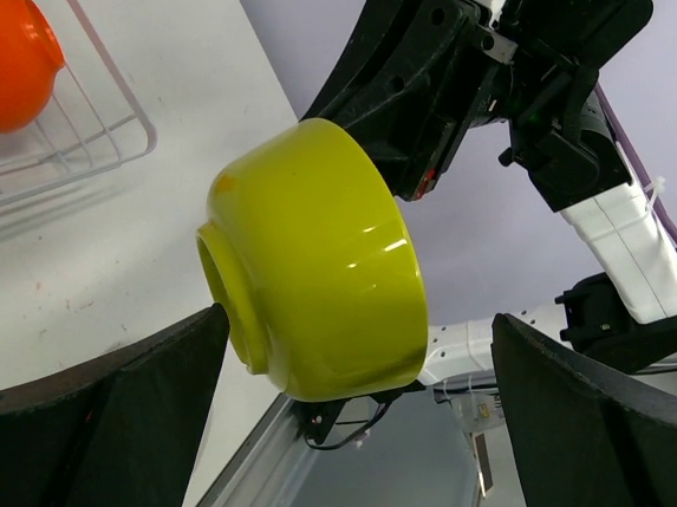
Quick check: fingertips to the orange bowl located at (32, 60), along the approach axis, how far? [millimetres]
Answer:
219 mm.
how much to nudge the hand left or right for the orange bowl
[millimetres]
Answer:
230 mm left.
